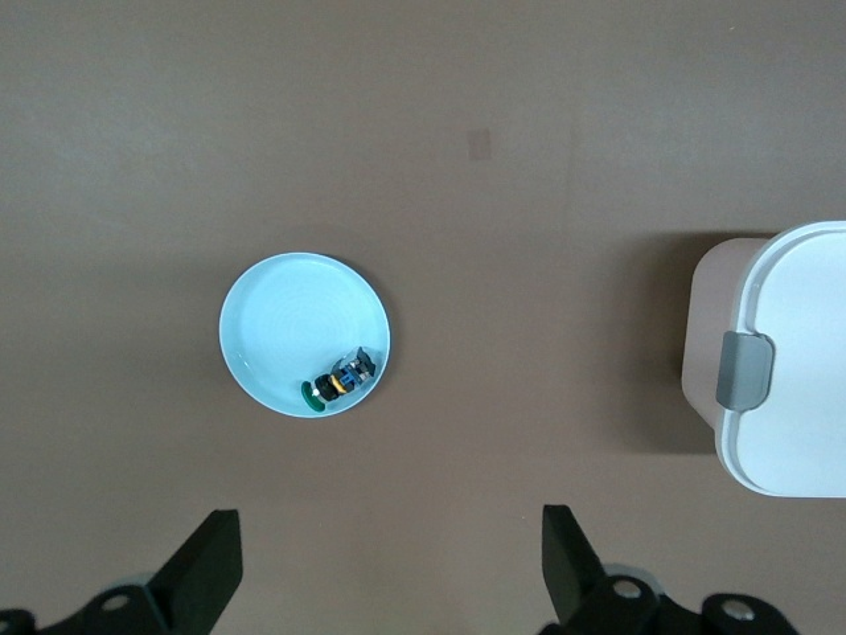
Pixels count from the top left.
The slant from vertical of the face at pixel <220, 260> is 90°.
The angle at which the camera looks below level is 77°.
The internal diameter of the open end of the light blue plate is 17.3 centimetres.
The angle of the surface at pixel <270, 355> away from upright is 88°.
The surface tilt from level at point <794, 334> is 1°.
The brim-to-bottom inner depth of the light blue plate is 1.5 centimetres.
